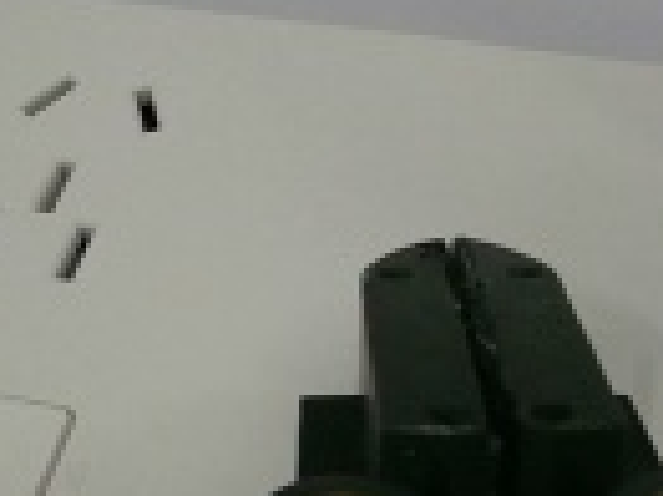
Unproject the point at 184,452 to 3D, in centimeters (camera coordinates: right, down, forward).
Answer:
(-1.5, 2.1, 11.0)

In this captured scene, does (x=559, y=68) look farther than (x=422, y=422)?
Yes

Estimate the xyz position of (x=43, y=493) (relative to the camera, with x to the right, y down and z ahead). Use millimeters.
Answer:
(-28, 24, 108)

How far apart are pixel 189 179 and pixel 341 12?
6.3 centimetres

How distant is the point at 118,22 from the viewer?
0.15 meters

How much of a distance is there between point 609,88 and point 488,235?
0.03 meters

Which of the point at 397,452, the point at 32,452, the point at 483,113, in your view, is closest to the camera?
the point at 397,452

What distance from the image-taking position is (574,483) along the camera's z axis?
7.6 cm

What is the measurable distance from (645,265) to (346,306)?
32 mm

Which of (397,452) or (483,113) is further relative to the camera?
(483,113)

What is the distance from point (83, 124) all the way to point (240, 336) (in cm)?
3.9

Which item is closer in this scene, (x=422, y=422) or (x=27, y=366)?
(x=422, y=422)

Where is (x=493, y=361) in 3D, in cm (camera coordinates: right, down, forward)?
(1.2, 0.9, 8.4)

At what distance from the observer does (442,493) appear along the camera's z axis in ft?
0.25

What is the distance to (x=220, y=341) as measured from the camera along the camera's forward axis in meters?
0.12

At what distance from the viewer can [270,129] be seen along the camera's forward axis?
135 mm

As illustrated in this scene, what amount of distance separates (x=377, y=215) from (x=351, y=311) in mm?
14

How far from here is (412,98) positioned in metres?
0.14

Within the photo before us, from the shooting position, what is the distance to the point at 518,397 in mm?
78

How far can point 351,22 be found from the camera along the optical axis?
0.593 feet

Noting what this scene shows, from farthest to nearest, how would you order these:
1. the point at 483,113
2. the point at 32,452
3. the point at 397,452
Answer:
1. the point at 483,113
2. the point at 32,452
3. the point at 397,452

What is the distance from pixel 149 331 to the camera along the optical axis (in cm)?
11.9

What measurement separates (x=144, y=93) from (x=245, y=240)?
0.03 metres
